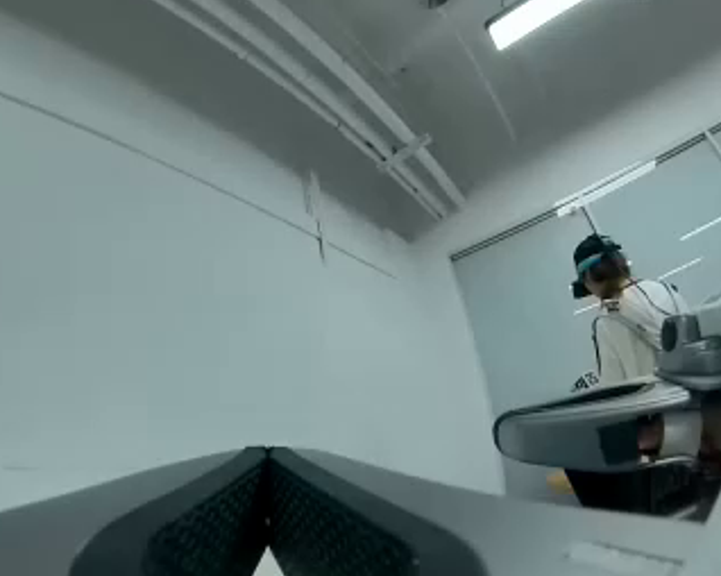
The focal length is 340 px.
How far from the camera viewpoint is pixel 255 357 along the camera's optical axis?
3.774ft

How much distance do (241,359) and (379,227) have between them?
177.4 centimetres

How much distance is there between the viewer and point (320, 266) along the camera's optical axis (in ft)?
5.639

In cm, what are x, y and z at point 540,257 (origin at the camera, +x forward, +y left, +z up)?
(244.7, -129.0, 21.3)

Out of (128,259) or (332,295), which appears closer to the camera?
(128,259)

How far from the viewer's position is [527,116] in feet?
8.734

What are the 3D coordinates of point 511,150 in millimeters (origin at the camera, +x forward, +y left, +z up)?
(2706, -1249, 1081)

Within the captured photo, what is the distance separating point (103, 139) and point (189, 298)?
0.642m

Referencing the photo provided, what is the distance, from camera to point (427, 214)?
3023mm

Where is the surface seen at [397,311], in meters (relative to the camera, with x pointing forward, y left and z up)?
(2.306, -0.248, -0.156)

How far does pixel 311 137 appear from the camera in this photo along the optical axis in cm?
229.9

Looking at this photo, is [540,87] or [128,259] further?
[540,87]

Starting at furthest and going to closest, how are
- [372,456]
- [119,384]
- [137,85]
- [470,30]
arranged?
[470,30]
[372,456]
[137,85]
[119,384]

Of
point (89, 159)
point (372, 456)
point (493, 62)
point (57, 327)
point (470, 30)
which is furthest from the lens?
point (493, 62)

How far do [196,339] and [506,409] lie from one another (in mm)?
2150

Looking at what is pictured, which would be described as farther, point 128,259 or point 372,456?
point 372,456

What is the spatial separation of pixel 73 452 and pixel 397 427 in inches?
61.20

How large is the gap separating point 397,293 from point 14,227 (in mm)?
2164

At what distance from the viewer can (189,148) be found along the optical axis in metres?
1.245

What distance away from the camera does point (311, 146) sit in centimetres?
223.3

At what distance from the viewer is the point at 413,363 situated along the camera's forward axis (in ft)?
7.294

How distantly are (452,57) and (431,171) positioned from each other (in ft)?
3.435

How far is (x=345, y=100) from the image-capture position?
173.7 centimetres
